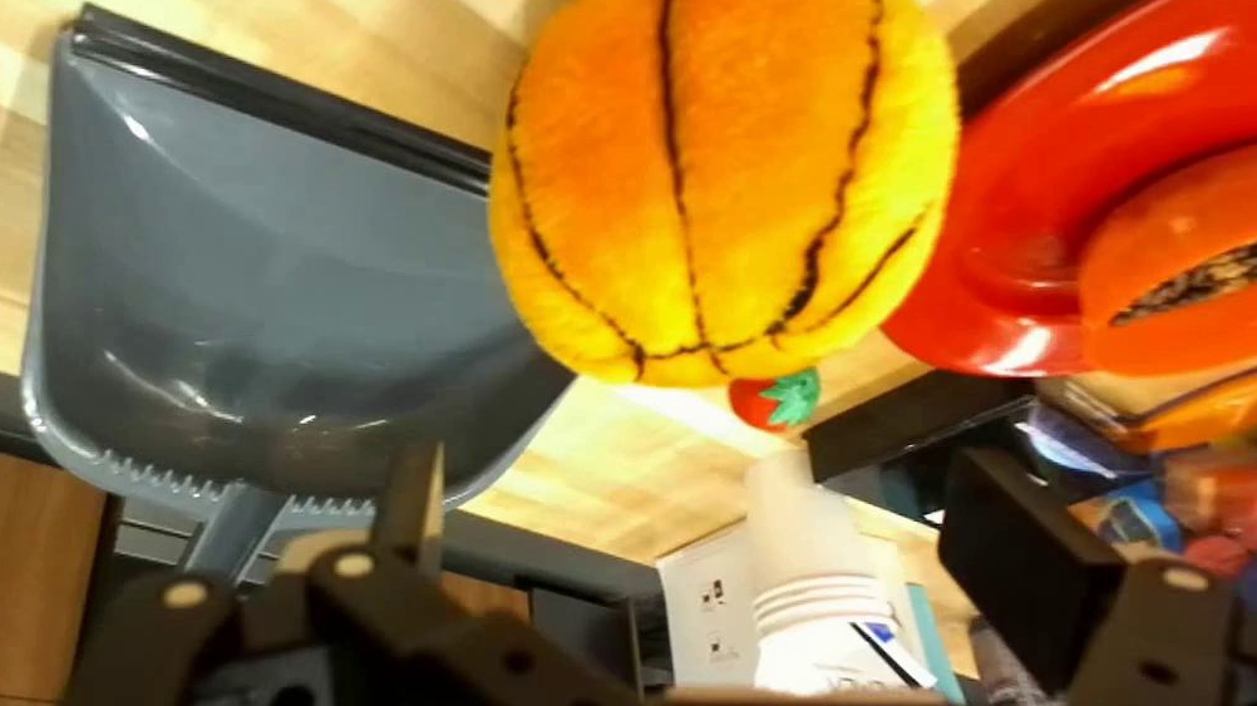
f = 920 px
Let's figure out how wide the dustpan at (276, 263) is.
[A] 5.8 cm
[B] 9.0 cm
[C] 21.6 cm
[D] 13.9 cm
C
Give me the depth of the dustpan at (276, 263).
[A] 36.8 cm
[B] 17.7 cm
A
